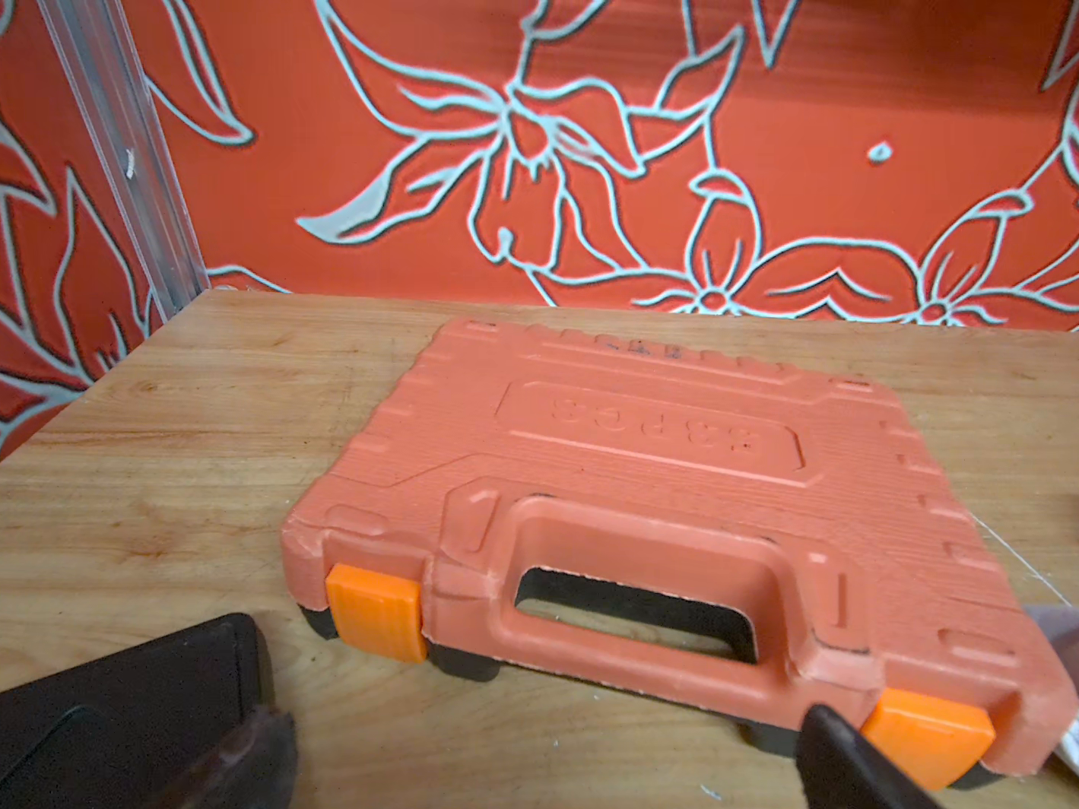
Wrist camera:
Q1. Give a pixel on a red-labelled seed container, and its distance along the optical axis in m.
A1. not in frame

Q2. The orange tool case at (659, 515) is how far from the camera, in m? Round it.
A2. 0.20 meters

